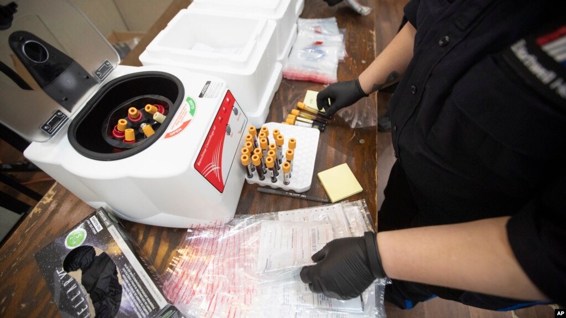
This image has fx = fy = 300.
In this image, the depth of the labeled test tube near column 301, row 123 is roughly 67.5cm.
The clear plastic bag near column 315, row 57 has a depth from the camera of 79.0cm.
Relative to the surface at column 24, row 79, the surface at column 76, row 213 is further back by 10.1cm.
